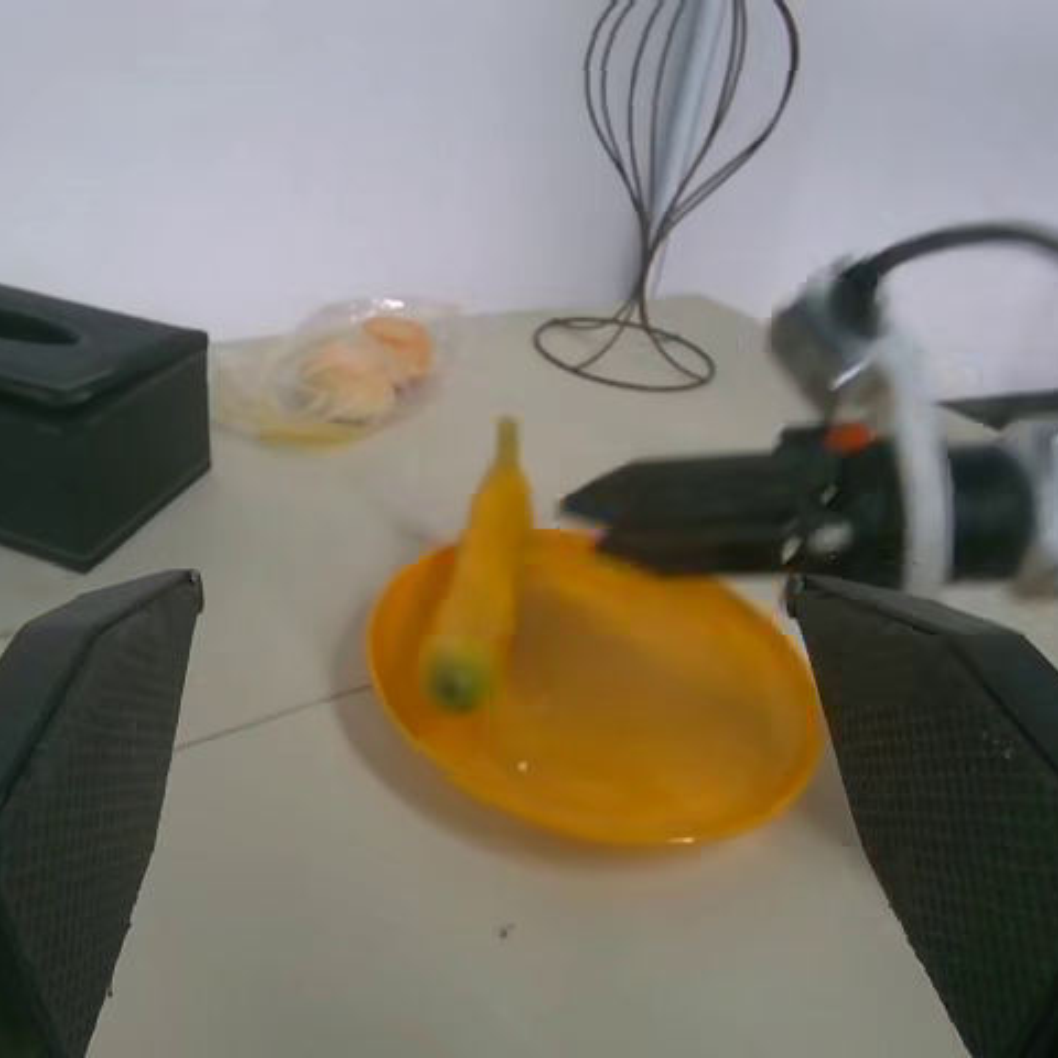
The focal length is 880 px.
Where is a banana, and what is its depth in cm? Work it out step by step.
Position in the image: (474, 578)
Opposite edges: (456, 558), (520, 576)
Span in the image = √((520 − 456)² + (576 − 558)²) = 66 px
Real span ≈ 3.0 cm
Distance from the camera = focal length × real span ÷ span in the image = 880 × 3.0 ÷ 66 = 40.0 cm
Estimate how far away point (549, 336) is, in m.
0.82
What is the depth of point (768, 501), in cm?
28.6
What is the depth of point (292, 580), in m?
0.45
